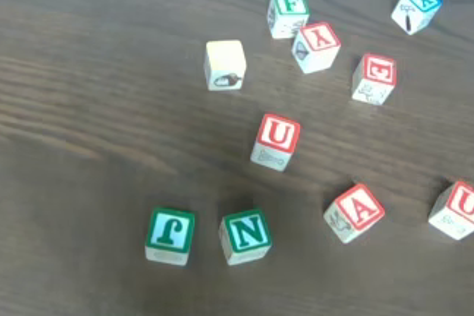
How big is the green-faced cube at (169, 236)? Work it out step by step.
Physical size: about 3.8 cm
Edge pixels: (165, 262), (174, 211)
Size in the image = sqrt((174 - 165)^2 + (262 - 211)^2) = 52 px
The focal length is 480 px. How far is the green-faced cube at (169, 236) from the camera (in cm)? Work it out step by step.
Depth = focal length * physical size / size in the image = 480 * 3.8 / 52 = 35.1 cm
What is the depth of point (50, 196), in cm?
36.1
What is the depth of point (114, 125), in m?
0.395
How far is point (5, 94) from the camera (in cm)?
39.5
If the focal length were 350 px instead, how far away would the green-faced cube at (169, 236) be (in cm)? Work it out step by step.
Depth = focal length * physical size / size in the image = 350 * 3.8 / 52 = 25.6 cm
